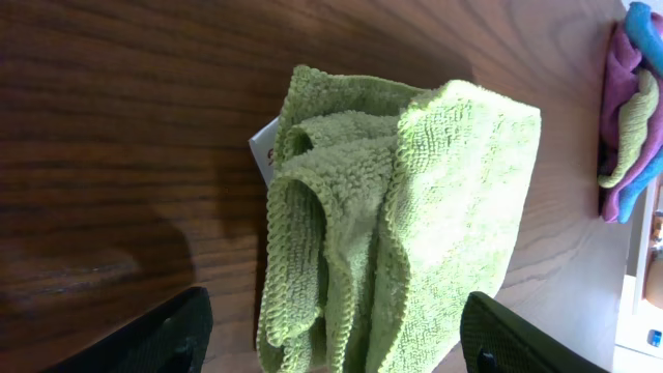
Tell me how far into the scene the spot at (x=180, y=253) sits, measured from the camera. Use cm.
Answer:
The depth is 10.0 centimetres.
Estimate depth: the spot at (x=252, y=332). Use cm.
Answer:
Depth: 11.9 centimetres.
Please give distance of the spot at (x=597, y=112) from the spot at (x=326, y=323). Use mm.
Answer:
I get 513 millimetres.
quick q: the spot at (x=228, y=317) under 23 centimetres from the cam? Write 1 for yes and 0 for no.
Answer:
1
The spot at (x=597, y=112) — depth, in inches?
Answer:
Roughly 17.6 inches.
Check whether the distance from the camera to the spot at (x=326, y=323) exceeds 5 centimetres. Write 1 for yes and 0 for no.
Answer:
1
